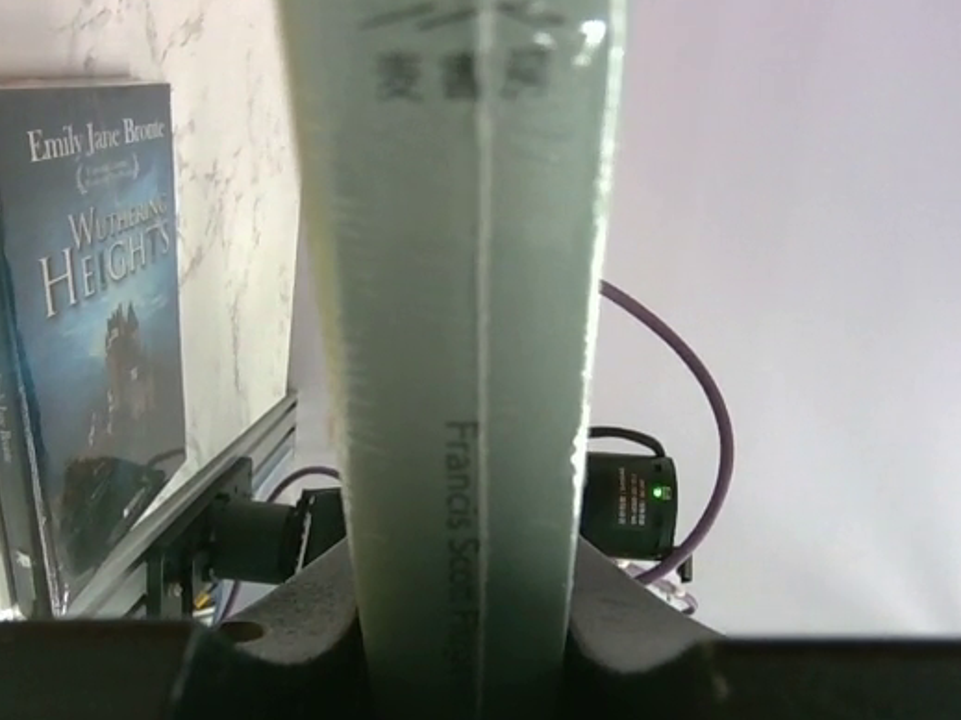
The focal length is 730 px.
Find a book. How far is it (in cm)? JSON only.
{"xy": [58, 171], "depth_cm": 27.4}
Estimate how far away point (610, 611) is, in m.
0.08
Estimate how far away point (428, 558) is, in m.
0.07
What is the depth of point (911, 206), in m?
0.78
